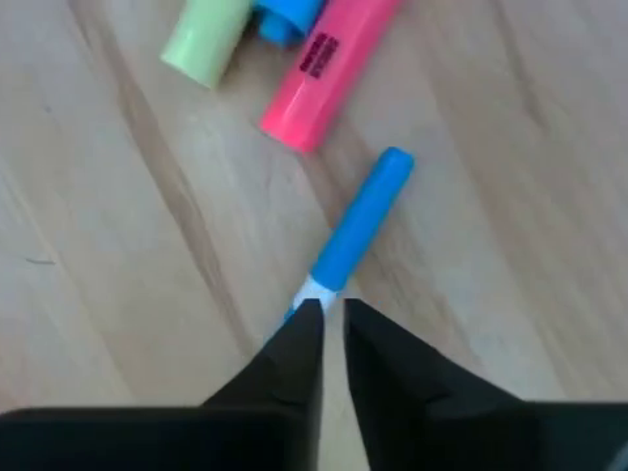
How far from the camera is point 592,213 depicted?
13.6 cm

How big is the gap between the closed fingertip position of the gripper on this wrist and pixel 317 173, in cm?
5.1

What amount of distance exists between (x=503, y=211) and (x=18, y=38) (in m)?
0.174

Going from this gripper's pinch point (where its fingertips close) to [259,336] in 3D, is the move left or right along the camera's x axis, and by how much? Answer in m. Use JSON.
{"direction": "left", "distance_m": 0.022}

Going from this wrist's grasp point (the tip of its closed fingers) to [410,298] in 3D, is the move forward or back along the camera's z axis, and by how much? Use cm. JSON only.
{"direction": "forward", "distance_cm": 3.3}

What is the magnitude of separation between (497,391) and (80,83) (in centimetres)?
15.3

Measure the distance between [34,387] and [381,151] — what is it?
0.517 ft

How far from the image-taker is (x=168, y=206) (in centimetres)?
14.4

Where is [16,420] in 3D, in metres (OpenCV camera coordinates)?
(-0.025, 0.016, 0.034)

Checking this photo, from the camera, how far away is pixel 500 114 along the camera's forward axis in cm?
13.4

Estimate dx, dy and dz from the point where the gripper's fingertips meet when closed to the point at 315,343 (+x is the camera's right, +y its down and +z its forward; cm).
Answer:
(-0.3, 0.0, -3.1)

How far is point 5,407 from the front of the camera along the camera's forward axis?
159 mm

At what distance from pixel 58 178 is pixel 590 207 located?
7.00 inches

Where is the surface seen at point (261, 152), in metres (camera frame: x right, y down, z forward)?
(-0.018, -0.028, 0.140)

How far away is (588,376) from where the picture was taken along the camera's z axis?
0.465 feet

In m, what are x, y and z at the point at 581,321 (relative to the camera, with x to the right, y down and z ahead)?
(0.085, 0.027, 0.140)

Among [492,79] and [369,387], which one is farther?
[492,79]

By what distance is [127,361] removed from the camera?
153mm

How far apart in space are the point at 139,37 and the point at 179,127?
3.3cm

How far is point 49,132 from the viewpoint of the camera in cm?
14.4

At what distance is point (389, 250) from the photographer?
14.1 centimetres

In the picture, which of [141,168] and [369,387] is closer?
[369,387]

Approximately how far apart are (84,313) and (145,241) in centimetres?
3.8

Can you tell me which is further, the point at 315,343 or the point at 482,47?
the point at 482,47

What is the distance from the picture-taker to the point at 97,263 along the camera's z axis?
0.488 ft
